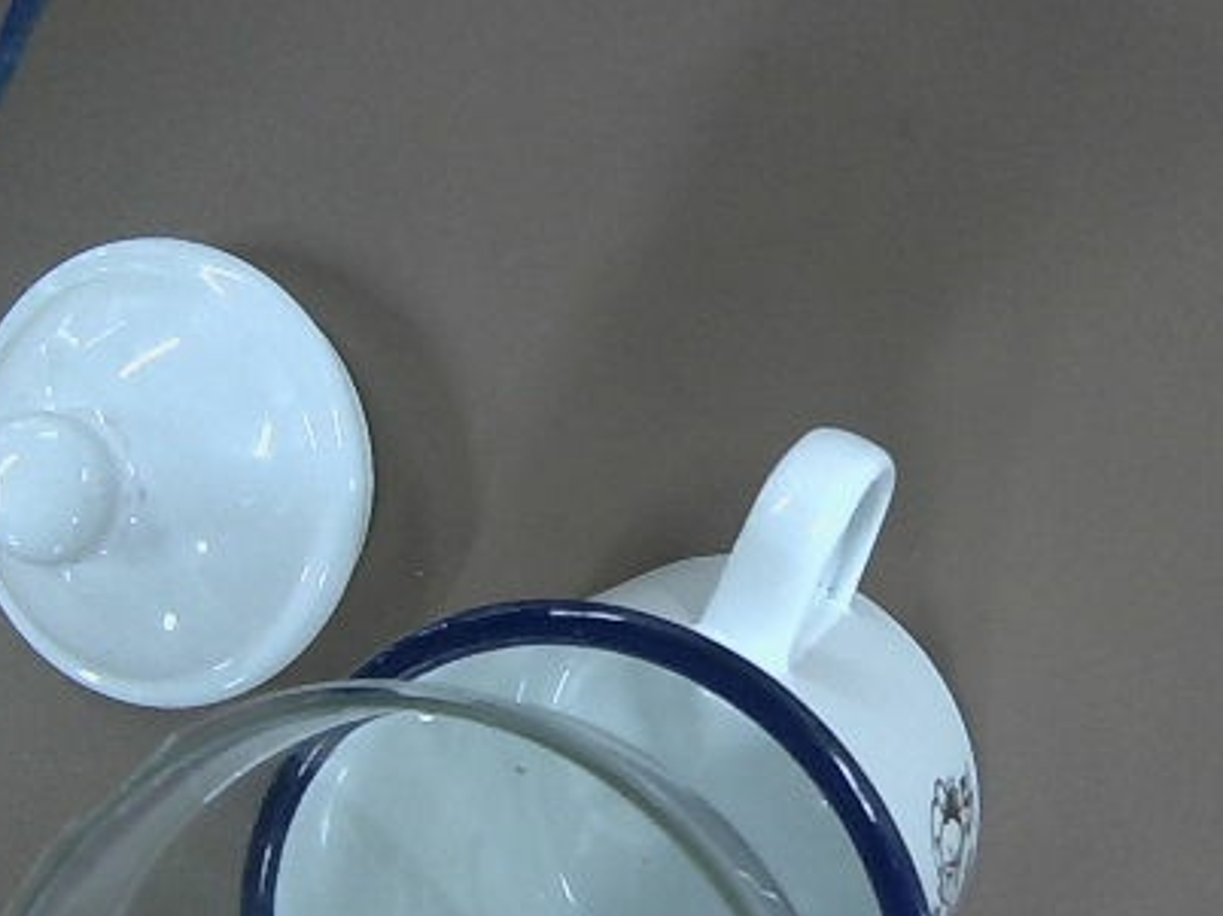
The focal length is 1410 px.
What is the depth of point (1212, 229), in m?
0.27
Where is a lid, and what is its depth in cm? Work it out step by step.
Location: (168, 473)
Opposite edges: (165, 238), (165, 704)
Size in pixels = 704 - 238 = 466 px
Actual size ~ 10.5 cm
Distance from the camera = focal length * actual size / size in pixels = 1410 * 10.5 / 466 = 31.8 cm
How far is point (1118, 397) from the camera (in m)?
0.28
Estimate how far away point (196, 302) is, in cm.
31.4
